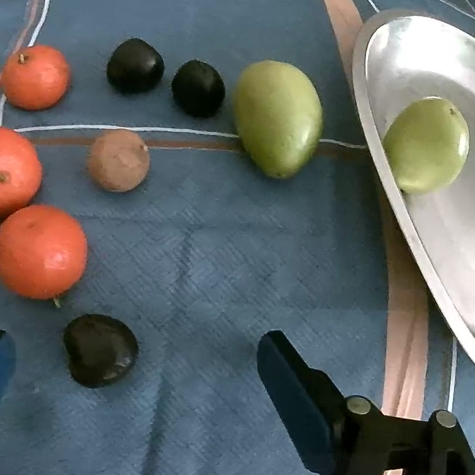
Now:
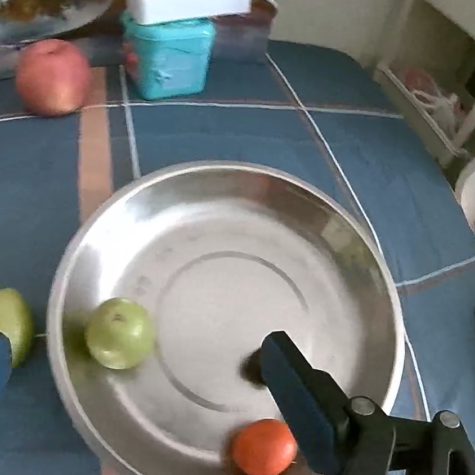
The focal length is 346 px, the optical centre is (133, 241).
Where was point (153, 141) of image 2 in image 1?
out of view
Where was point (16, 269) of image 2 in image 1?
hidden
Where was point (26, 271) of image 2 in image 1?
hidden
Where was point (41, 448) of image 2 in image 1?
[319, 301]
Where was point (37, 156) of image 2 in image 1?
out of view
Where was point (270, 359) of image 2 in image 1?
on the gripper
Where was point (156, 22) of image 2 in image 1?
out of view
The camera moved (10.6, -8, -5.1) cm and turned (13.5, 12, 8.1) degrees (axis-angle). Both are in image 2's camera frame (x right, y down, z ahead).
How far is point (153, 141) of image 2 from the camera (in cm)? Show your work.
Match in image 1: out of view, so can't triangulate
Depth by eye ≈ 29.4 cm
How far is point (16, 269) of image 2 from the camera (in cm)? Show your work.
Match in image 1: hidden, so can't triangulate
Depth by eye ≈ 23.4 cm
